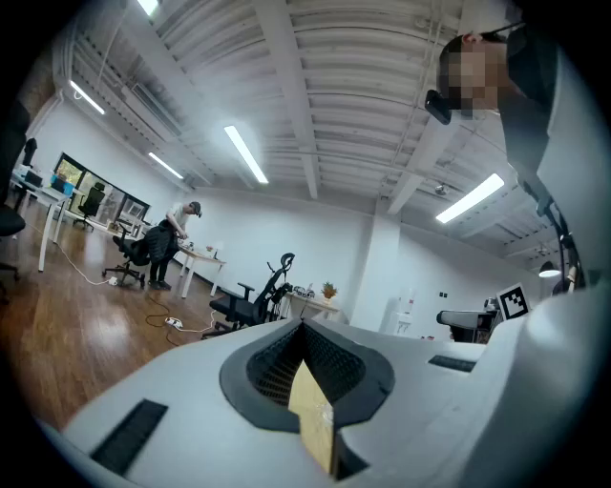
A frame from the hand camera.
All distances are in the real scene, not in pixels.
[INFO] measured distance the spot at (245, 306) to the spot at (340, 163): 2.47 m
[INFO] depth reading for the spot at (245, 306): 1.40 m
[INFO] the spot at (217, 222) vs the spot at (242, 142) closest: the spot at (242, 142)
